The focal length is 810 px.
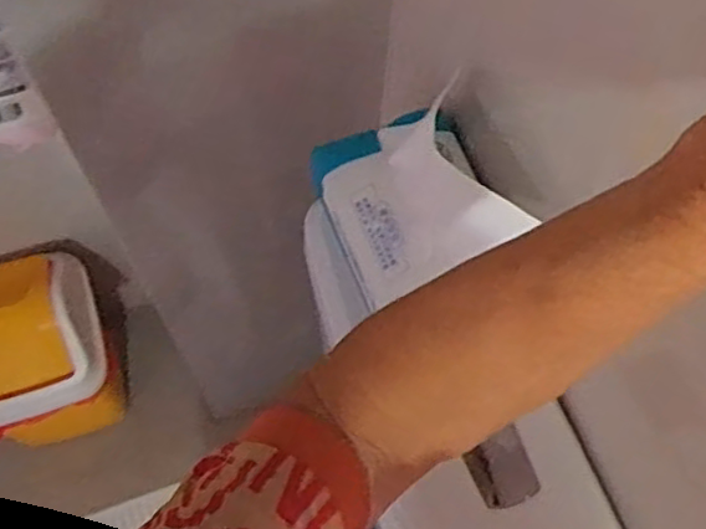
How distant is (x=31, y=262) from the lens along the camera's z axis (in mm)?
1146

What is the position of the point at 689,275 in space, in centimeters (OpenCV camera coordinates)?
(9.2, 0.3, 22.7)

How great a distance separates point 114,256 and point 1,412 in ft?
0.909

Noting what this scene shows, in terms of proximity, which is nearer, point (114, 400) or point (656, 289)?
point (656, 289)

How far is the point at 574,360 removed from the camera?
11.14 inches

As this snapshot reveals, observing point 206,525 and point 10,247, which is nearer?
point 206,525

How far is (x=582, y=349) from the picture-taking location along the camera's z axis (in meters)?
0.278

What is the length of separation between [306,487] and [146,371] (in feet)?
3.821

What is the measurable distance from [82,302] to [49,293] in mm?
60

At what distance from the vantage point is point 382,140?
0.507 m

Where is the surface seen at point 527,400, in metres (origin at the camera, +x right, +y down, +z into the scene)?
(0.063, 0.049, 0.298)

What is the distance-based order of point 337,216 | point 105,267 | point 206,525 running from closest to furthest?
point 206,525 < point 337,216 < point 105,267

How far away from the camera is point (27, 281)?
1.150m

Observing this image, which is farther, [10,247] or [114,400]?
[114,400]

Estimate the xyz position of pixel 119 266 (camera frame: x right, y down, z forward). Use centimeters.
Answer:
(-35.8, 0.3, 123.1)

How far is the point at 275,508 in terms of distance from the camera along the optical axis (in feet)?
0.954

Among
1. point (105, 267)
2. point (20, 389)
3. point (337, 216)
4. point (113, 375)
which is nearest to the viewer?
point (337, 216)

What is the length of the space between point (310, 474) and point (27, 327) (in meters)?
0.895

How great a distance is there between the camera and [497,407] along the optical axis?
0.306 m

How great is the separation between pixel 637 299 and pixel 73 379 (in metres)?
0.967

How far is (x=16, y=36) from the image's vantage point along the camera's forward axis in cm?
52.7

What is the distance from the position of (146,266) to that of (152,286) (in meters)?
0.047

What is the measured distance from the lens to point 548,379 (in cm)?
29.0
